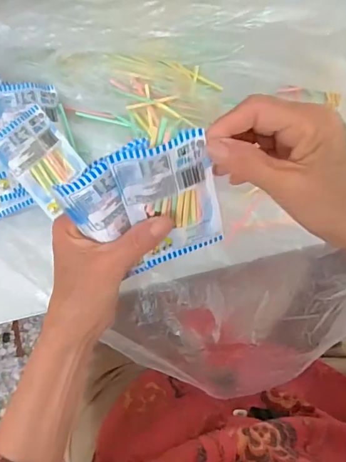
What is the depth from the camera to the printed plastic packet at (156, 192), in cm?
29.7
